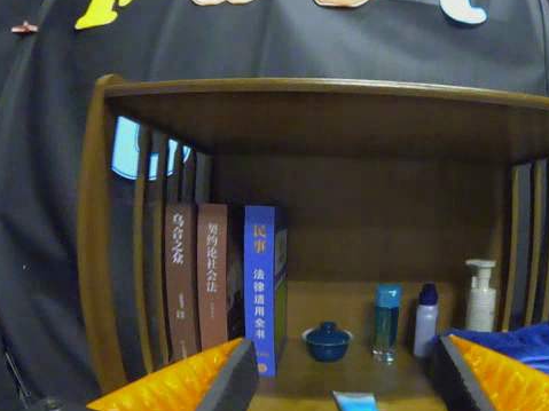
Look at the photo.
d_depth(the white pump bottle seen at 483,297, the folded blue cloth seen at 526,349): 12.5 cm.
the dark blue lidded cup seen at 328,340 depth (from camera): 50.5 cm.
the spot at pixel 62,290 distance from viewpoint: 103.3 cm.
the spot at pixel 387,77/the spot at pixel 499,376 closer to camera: The spot at pixel 499,376.
